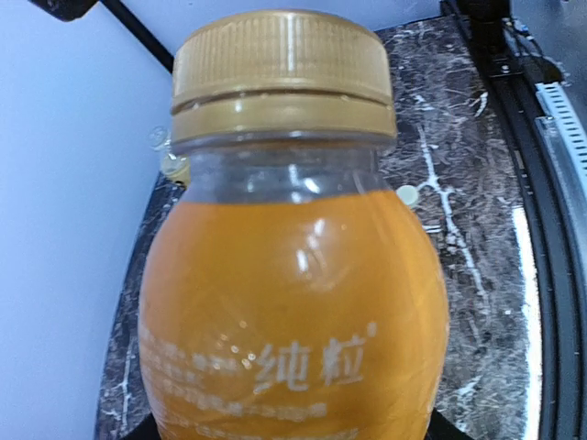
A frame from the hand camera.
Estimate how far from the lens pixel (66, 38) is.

Around 51.5 cm

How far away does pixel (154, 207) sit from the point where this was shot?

Around 66.3 cm

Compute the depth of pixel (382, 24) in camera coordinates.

Around 62.3 cm

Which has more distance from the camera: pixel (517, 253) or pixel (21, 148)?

Pixel (21, 148)

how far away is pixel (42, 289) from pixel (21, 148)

Around 27.0 cm

